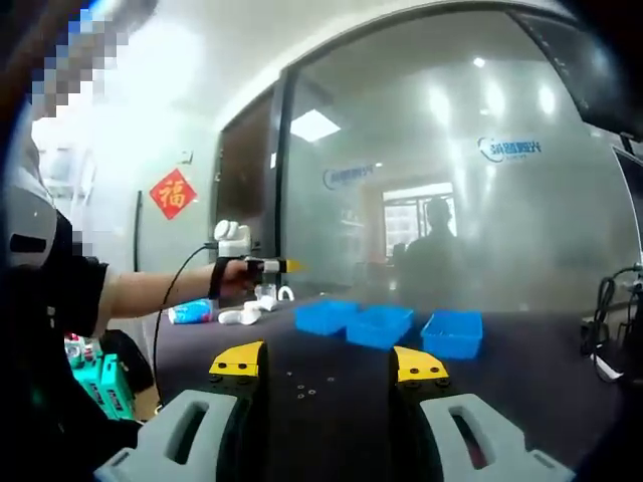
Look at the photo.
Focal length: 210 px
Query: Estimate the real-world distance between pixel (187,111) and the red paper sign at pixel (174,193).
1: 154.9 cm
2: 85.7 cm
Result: 2: 85.7 cm
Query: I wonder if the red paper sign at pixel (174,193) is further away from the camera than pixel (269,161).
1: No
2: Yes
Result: 2: Yes
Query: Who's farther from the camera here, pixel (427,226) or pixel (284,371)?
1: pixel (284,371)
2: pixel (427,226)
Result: 2: pixel (427,226)
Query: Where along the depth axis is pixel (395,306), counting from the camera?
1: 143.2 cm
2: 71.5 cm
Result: 2: 71.5 cm
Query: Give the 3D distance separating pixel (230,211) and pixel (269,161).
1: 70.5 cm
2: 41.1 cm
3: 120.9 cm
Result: 1: 70.5 cm
